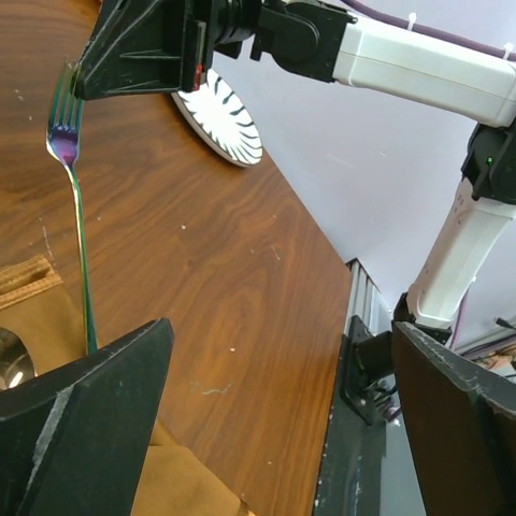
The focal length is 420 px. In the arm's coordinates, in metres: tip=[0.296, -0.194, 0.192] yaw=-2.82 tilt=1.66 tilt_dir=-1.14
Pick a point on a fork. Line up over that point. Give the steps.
Fork: at (63, 128)
Going straight down, the gripper lands at: (17, 474)
Offset right in the image ~ -0.096 m, ignoring height (the point only appears right of the landing spot because of the viewpoint)
Offset up in the image ~ 0.147 m
Image right, in the arm's axes = (cos(yaw), sin(yaw)) = (cos(-2.82), sin(-2.82)) = (-0.949, -0.316)
Image up, in the arm's axes = (-sin(yaw), cos(yaw)) = (0.316, -0.949)
Move = offset right * image right + offset up * image up = -0.096 * (-0.949, -0.316) + 0.147 * (0.316, -0.949) = (0.138, -0.109) m
Goal = tip + move = (0.296, -0.194) + (0.138, -0.109) = (0.434, -0.303) m
Length of the move = sqrt(0.138**2 + (-0.109)**2) = 0.176 m
Lined up to begin with (within 0.02 m)? 0.176 >= 0.02, so no
